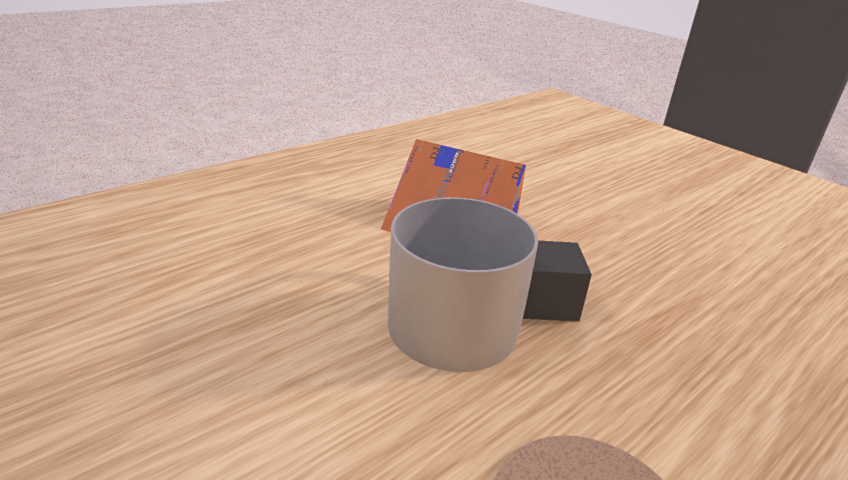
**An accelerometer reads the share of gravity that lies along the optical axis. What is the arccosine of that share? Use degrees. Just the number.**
59

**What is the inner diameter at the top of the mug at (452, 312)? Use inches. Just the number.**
3.5

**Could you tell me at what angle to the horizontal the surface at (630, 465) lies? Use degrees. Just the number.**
0

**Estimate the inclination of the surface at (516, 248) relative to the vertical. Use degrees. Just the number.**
0

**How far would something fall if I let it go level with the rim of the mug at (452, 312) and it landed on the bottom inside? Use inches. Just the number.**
2.7

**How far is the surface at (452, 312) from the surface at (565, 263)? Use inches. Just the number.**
4.2

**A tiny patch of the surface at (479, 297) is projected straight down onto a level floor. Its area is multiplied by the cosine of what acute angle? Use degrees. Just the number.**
90

